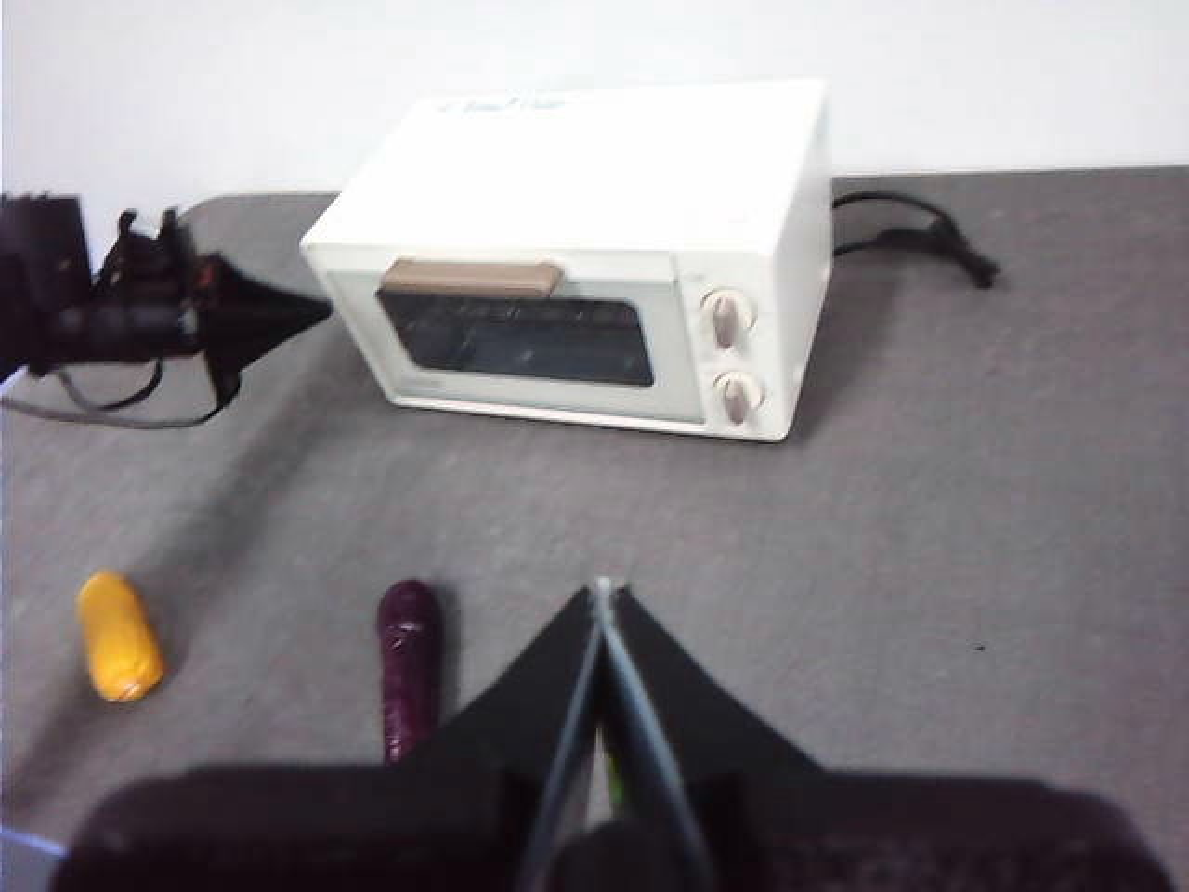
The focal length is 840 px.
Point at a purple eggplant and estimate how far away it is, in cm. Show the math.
Position in the image: (411, 614)
Edges: (383, 670), (441, 670)
Span in the image = 441 - 383 = 58 px
Actual span ~ 3.9 cm
Depth = focal length * actual span / span in the image = 840 * 3.9 / 58 = 56.5 cm
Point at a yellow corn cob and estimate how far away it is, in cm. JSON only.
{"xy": [125, 668], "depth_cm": 61.5}
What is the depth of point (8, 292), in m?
0.502
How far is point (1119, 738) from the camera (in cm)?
48.0
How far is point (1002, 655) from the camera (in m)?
0.525
